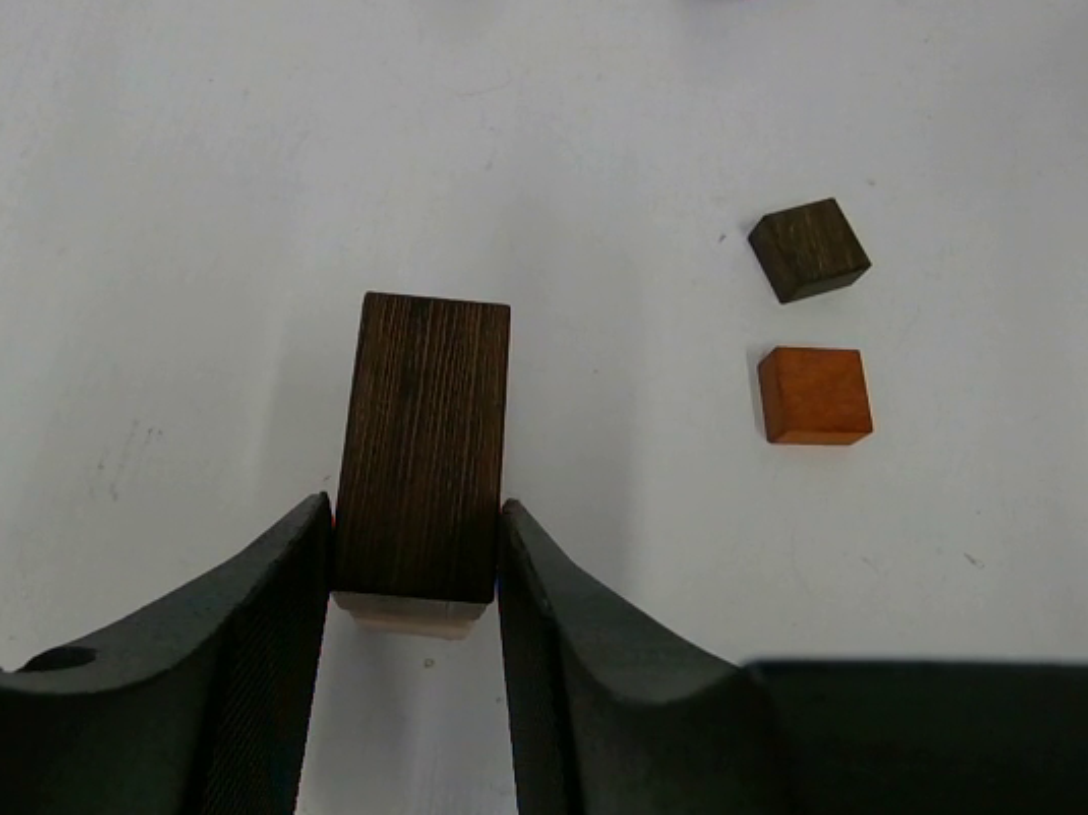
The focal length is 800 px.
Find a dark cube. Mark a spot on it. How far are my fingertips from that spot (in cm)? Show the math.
Where the fingertips would meet: pixel (410, 516), depth ~ 14.9 cm
Dark cube: pixel (808, 253), depth ~ 27.6 cm
Ahead = object depth - fingertip depth = 27.6 - 14.9 = 12.7 cm
Right of the fingertips ~ 13.4 cm
Down from the fingertips ~ -7.7 cm
Straight-line distance = sqrt(ahead**2 + right**2 + down**2) = sqrt(12.7**2 + 13.4**2 + (-7.7)**2) = 20.0 cm
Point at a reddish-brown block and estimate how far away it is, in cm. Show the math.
Position in the image: (814, 387)
Edges: (763, 396), (867, 396)
Apparent size = 867 - 763 = 104 px
Physical size ~ 3.2 cm
Depth = focal length * physical size / apparent size = 800 * 3.2 / 104 = 24.6 cm
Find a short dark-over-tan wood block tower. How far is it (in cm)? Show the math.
Position in the image: (426, 421)
Edges: (343, 461), (501, 470)
Apparent size = sqrt((501 - 343)**2 + (470 - 461)**2) = 158 px
Physical size ~ 2.9 cm
Depth = focal length * physical size / apparent size = 800 * 2.9 / 158 = 14.7 cm
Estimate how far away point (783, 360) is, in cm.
26.1
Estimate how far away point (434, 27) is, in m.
0.319
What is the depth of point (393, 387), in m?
0.151
